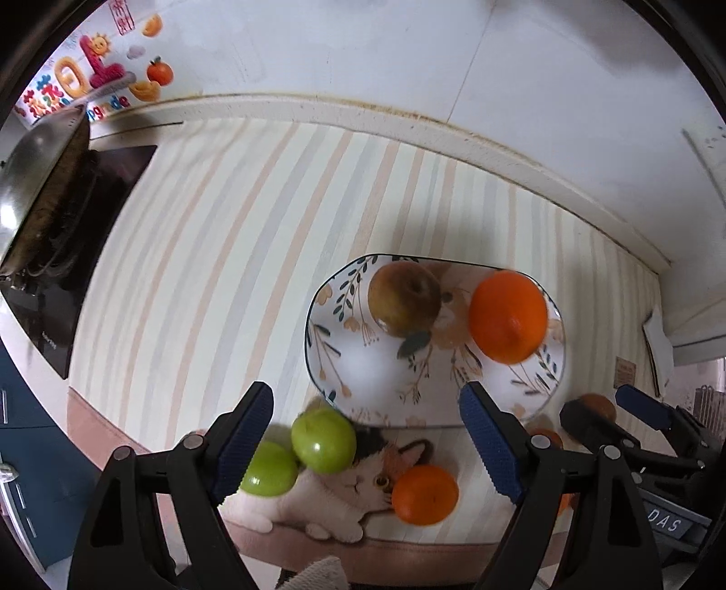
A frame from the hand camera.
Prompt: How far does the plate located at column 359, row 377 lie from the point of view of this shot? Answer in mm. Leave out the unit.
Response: 253

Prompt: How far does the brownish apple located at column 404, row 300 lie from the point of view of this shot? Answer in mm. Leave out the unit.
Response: 214

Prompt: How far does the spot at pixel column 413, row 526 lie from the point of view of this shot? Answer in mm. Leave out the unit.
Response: 228

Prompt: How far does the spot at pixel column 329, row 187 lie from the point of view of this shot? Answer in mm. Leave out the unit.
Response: 307

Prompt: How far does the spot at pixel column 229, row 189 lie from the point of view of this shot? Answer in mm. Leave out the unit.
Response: 298

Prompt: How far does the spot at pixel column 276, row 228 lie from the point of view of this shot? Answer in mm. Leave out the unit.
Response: 290

